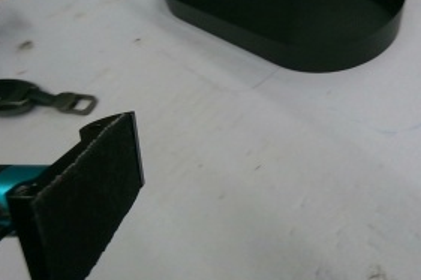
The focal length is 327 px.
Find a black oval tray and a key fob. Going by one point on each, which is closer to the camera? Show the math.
Black oval tray: pixel (384, 33), depth ≈ 27.3 cm
Key fob: pixel (0, 96), depth ≈ 31.3 cm
Compare the depths: 27.3 < 31.3
Closer: black oval tray
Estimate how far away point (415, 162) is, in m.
0.22
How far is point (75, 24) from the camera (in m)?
0.41
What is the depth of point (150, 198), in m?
0.23
